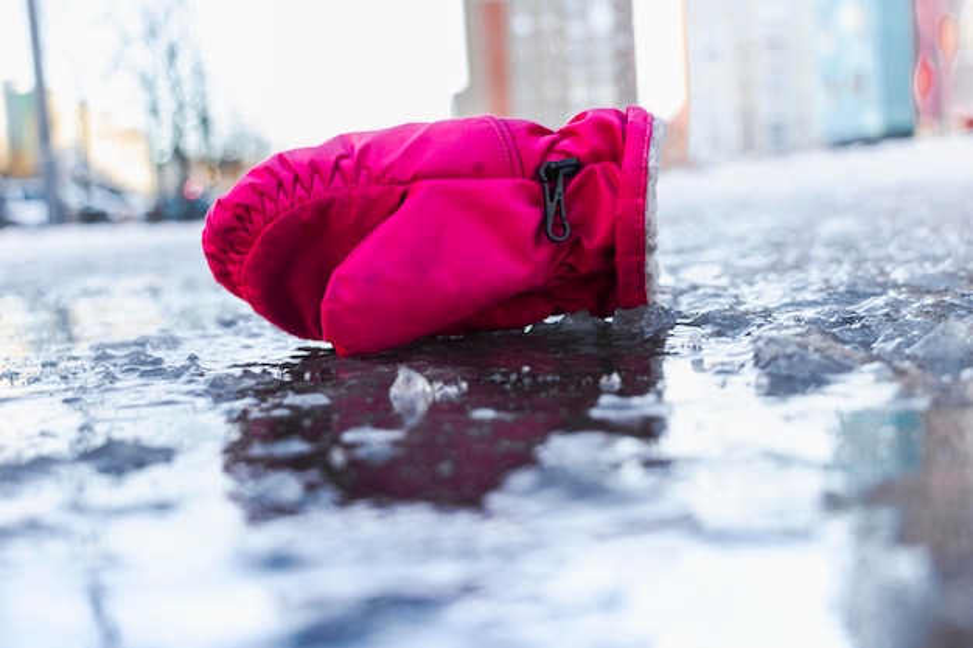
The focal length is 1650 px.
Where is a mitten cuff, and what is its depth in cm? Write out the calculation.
Location: (638, 210)
Endpoints: (633, 306), (642, 109)
Size in the image = √((642 − 633)² + (306 − 109)²) = 197 px
Actual size ≈ 8.8 cm
Depth = focal length × actual size / size in the image = 1650 × 8.8 / 197 = 73.7 cm
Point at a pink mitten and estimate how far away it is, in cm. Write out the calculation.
Location: (445, 229)
Endpoints: (209, 257), (653, 201)
Size in the image = √((653 − 209)² + (257 − 201)²) = 448 px
Actual size ≈ 19.9 cm
Depth = focal length × actual size / size in the image = 1650 × 19.9 / 448 = 73.3 cm
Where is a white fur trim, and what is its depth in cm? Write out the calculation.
Location: (653, 210)
Endpoints: (650, 302), (656, 117)
Size in the image = √((656 − 650)² + (302 − 117)²) = 185 px
Actual size ≈ 8.3 cm
Depth = focal length × actual size / size in the image = 1650 × 8.3 / 185 = 74.0 cm
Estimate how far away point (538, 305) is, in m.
0.758
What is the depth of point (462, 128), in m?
0.743
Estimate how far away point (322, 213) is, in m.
0.728
